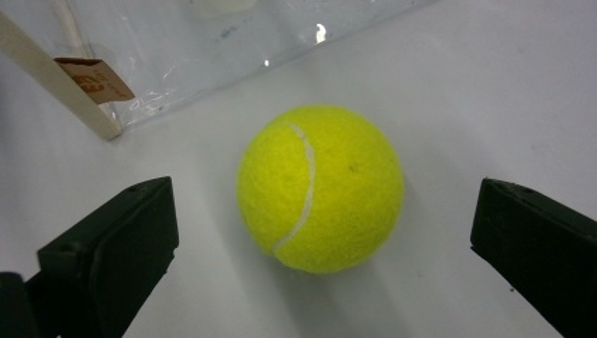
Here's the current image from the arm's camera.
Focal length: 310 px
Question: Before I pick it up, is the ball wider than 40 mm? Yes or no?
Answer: yes

